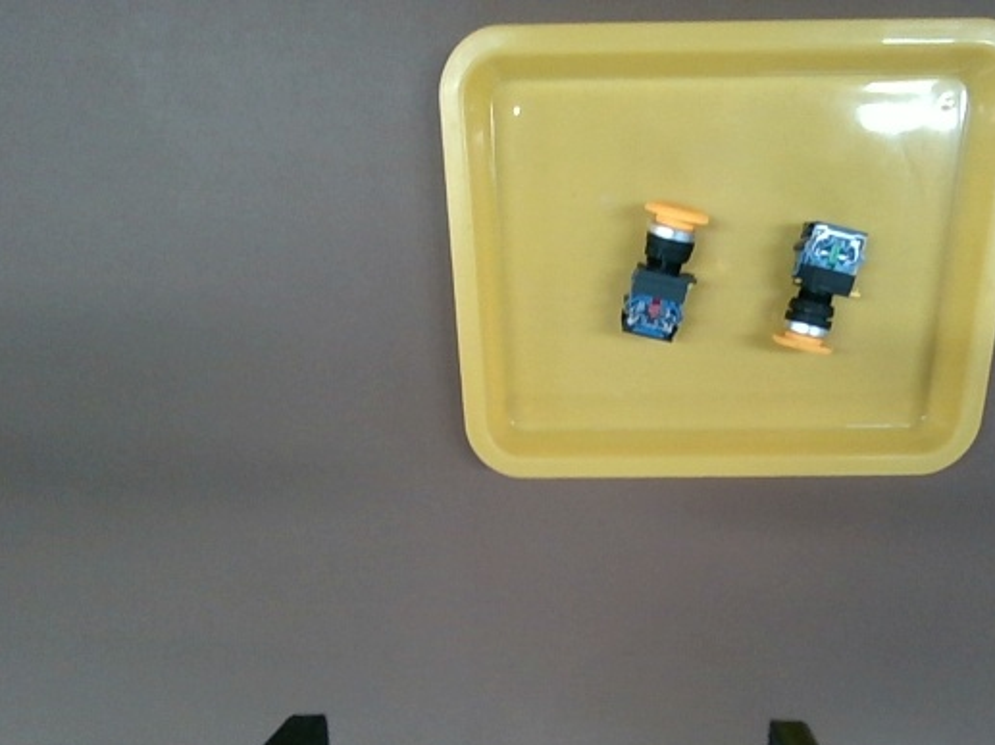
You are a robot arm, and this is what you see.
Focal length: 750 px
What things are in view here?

Yellow tray, two push-button switches, gray surface, dark gripper tips

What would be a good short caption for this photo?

Two push-button switches on a yellow tray

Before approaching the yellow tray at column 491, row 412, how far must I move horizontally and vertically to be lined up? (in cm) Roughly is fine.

left 6; up 6

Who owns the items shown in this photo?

The photo doesn't show who owns them, so I can't tell.

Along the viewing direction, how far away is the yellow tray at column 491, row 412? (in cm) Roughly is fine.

49

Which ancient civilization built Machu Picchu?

The Inca

